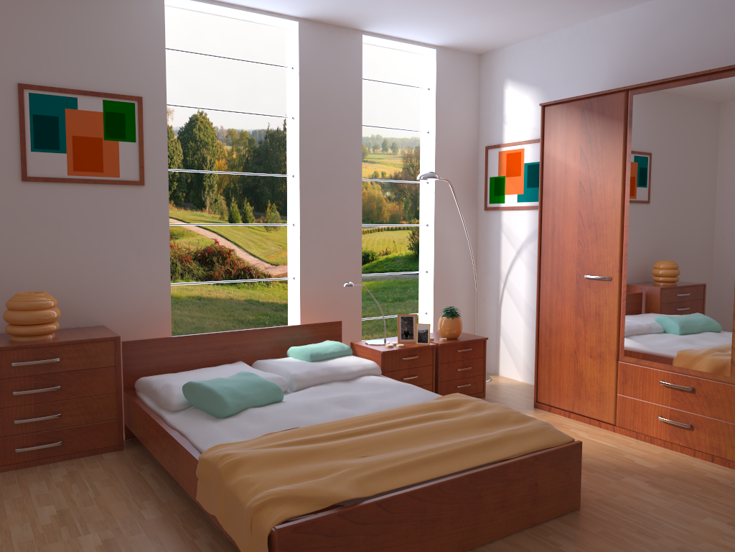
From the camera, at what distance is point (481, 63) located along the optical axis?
17.0 feet

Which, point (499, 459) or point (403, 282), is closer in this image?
point (499, 459)

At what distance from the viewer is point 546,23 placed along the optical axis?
4.37 metres

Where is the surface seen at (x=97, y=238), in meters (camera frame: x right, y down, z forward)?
(-1.55, -0.22, 3.66)

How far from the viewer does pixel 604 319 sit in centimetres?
377

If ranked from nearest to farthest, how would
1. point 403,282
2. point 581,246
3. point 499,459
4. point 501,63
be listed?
point 499,459 < point 581,246 < point 501,63 < point 403,282

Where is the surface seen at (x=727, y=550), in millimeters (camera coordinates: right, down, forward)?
(1348, 1028, 2384)

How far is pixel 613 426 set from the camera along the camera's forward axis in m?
3.75

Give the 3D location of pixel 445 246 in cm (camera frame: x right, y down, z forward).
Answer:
(63, -24, 512)

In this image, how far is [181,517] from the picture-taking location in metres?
2.65

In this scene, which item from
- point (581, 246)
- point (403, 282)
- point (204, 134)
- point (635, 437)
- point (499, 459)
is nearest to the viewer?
point (499, 459)

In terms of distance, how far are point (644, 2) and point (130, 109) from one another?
3197 mm

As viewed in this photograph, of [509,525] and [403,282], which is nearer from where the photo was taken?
[509,525]

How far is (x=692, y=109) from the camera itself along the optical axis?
3.27 meters

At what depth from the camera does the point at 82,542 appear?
2434 millimetres

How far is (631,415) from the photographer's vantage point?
12.0 ft

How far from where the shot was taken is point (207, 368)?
12.0ft

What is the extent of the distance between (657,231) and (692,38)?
122 centimetres

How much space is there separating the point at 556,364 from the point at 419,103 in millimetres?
3712

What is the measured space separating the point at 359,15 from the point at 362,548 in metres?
3.37

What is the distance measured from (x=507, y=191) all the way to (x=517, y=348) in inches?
48.3

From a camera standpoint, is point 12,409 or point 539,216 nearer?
point 12,409

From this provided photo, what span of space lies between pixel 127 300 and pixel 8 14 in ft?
5.40
